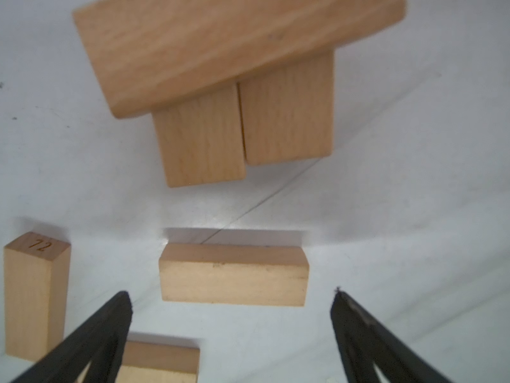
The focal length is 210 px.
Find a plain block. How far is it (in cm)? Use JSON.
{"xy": [36, 256], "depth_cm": 10.9}
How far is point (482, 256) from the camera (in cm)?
11.5
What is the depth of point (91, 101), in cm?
9.9
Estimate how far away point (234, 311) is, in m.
0.133
